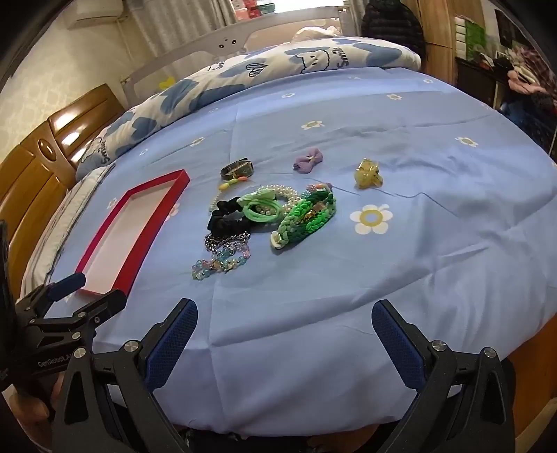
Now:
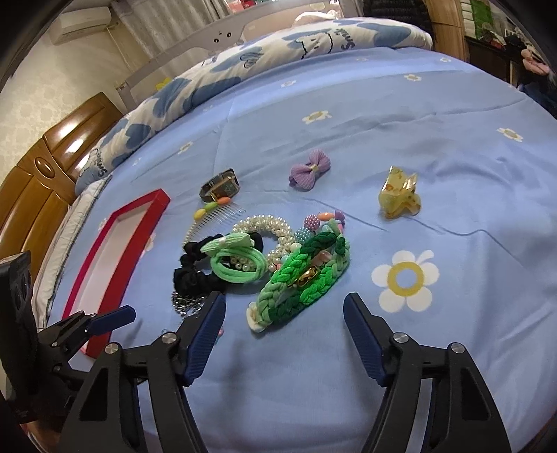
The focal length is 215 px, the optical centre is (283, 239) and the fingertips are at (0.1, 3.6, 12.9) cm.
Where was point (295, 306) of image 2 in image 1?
[302, 232]
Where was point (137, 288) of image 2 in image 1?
[164, 242]
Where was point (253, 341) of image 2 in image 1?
[274, 256]
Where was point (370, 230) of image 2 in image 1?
[348, 194]
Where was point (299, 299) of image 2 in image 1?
[305, 228]
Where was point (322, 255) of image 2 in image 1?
[319, 205]
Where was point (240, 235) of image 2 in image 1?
[267, 190]
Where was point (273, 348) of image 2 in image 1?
[289, 259]
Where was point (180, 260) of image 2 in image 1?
[213, 214]
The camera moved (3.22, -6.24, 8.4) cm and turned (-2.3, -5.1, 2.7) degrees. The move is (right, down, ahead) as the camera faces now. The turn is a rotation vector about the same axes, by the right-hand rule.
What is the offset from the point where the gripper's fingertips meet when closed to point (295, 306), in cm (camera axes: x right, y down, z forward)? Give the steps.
In image 1: (302, 232)
Lens distortion: small
Without the rotation = (302, 232) rotated by (2.3, 5.1, -2.7) degrees = (321, 222)
Parallax in y = 222 - 306 = -84 px
Pixels from centre = 222 - 239 = -17 px
Depth = (focal length * move down - pixels from centre * move ahead) / parallax = (215 * (-6.24) - (-17) * 8.4) / (-84) = (-1341.6 - (-142.8)) / (-84) = -1198.8 / (-84) = 14.3 cm
Right of the camera ~ 0.9 cm
Down from the camera ~ 4.6 cm
Offset = (right, down, depth) - fingertips = (0.9, 4.6, 14.3) - (0.1, 3.6, 12.9) = (0.8, 1.0, 1.4) cm
Is that point where the fingertips would close? maybe
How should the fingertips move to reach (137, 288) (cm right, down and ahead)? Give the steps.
In image 1: (164, 242)
Lens distortion: too large to triangulate
Depth by eye ~ 22.4 cm
Right of the camera ~ -18.7 cm
Down from the camera ~ 6.2 cm
Offset = (right, down, depth) - fingertips = (-18.7, 6.2, 22.4) - (0.1, 3.6, 12.9) = (-18.8, 2.6, 9.5) cm
Is that point where the fingertips would close? no
